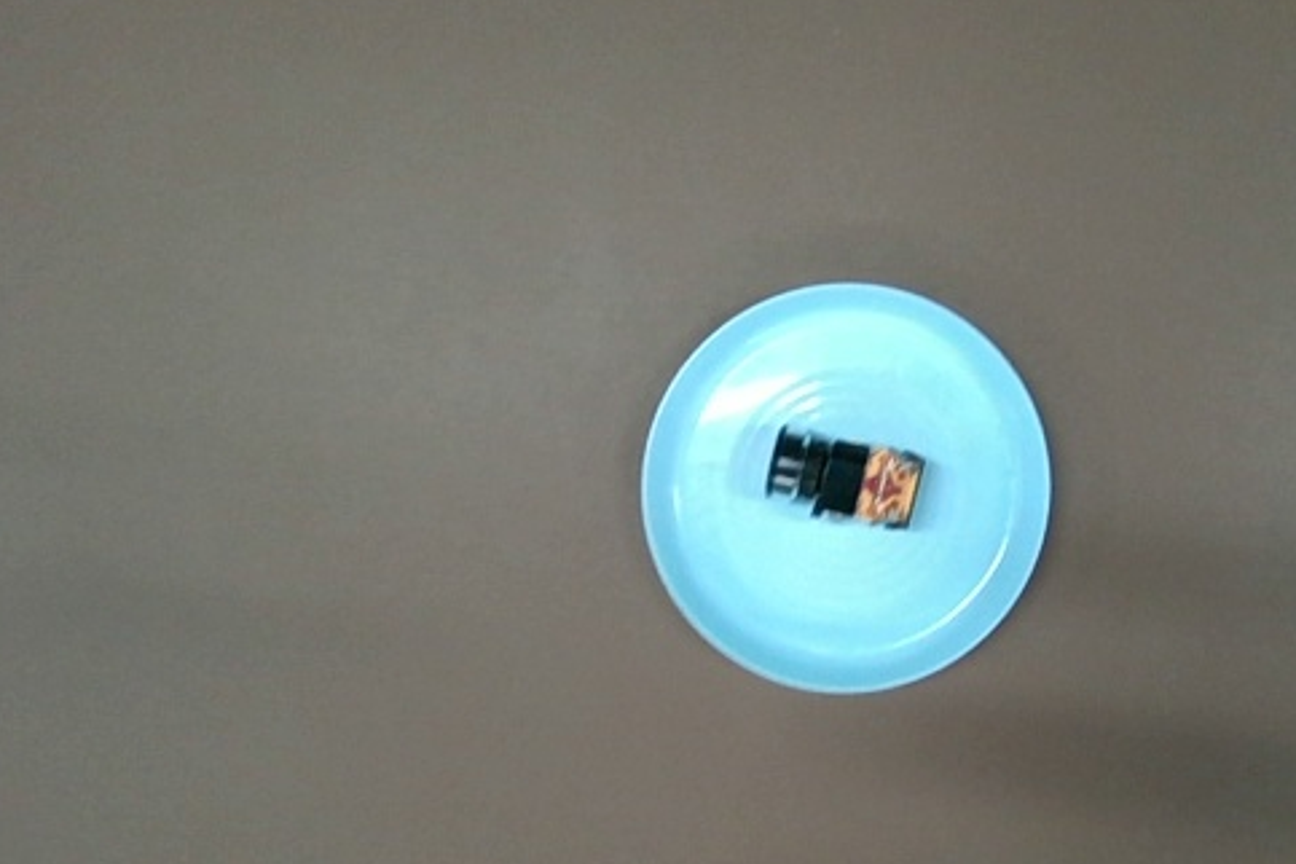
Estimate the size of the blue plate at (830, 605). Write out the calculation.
Physical size ≈ 18.7 cm
Opposite edges: (642, 488), (1050, 488)
Apparent size = 1050 - 642 = 408 px
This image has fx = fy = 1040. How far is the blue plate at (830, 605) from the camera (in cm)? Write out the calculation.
Depth = focal length * physical size / apparent size = 1040 * 18.7 / 408 = 47.7 cm
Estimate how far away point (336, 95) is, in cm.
49.3
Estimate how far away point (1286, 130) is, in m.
0.453
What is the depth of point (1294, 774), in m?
0.485
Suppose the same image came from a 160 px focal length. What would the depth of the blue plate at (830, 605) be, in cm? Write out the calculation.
Depth = focal length * physical size / apparent size = 160 * 18.7 / 408 = 7.3 cm
